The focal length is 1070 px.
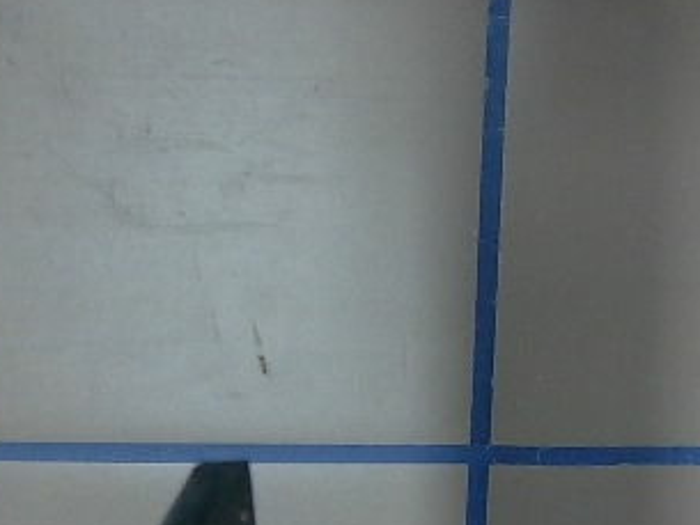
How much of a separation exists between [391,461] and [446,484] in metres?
0.03

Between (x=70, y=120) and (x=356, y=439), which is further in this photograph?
(x=356, y=439)

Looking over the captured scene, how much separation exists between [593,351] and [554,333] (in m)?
0.02

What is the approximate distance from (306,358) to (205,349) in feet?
0.15

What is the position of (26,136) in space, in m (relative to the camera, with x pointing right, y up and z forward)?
(-0.138, 0.055, 0.483)

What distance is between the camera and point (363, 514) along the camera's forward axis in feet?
1.73

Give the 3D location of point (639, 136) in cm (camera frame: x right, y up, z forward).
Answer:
(12.9, 5.6, 46.7)

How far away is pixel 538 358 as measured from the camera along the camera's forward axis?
499 millimetres

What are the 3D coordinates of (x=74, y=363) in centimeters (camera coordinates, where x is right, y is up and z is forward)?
(-12.3, -4.5, 51.1)

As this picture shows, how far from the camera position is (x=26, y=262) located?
0.50m

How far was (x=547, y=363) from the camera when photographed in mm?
499

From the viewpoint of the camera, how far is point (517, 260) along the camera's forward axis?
0.49 m

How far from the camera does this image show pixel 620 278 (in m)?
0.49

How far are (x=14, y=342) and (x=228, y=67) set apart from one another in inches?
6.28

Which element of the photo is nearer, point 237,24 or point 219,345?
point 237,24

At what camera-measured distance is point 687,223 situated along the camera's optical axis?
47.7cm

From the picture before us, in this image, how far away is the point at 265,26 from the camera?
463 millimetres

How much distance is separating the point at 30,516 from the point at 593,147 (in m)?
0.31

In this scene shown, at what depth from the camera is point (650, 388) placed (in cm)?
50.0

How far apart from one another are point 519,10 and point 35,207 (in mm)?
228

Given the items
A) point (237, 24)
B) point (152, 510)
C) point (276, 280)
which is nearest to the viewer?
point (237, 24)

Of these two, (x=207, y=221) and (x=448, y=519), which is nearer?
(x=207, y=221)

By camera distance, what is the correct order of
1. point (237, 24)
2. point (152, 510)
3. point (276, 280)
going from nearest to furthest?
point (237, 24), point (276, 280), point (152, 510)
